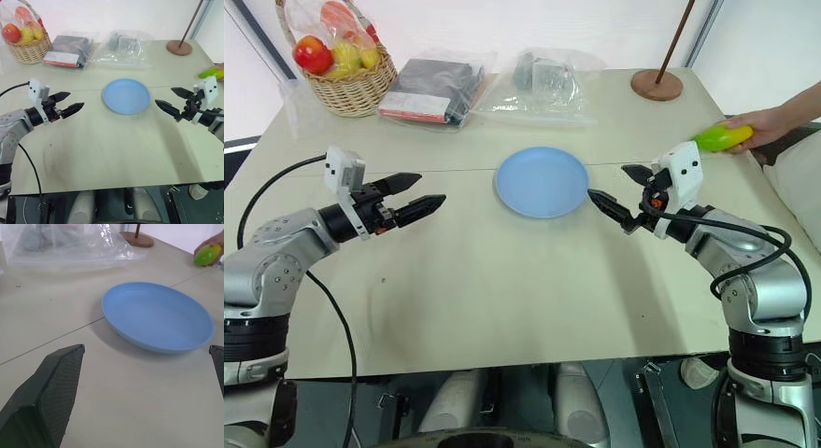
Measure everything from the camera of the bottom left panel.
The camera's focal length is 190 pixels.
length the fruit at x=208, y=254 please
0.097 metres.

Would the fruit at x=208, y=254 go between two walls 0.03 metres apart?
No.

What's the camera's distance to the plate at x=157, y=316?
0.331 metres.

